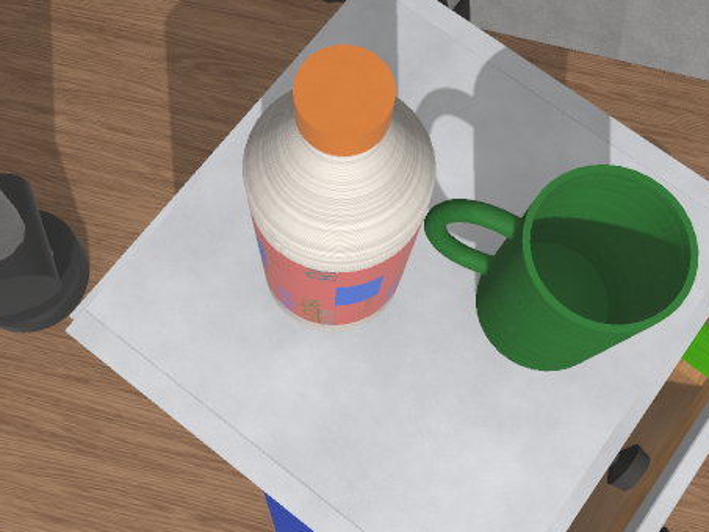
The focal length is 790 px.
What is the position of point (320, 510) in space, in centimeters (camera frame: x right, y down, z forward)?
(-1.6, 11.5, 36.6)

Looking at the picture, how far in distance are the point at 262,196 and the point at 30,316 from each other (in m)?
0.545

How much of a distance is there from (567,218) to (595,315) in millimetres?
57

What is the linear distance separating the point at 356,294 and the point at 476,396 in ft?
0.324

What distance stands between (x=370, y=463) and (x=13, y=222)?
16.36 inches

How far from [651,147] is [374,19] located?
0.165m

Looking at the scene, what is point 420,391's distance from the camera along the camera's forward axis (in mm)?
385

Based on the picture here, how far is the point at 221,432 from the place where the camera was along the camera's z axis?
0.374m

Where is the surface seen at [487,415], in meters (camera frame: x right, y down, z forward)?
(0.065, 0.073, 0.383)

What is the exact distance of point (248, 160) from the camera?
0.278 m

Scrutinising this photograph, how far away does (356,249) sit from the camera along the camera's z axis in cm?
27.1

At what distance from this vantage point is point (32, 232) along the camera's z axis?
68.0 cm

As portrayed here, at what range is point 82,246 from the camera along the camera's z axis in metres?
0.778

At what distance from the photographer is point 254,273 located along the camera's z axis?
0.398 m

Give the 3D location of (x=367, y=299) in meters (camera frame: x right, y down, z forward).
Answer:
(0.005, 0.015, 0.341)

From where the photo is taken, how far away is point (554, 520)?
386mm

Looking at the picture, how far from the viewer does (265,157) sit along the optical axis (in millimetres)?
267
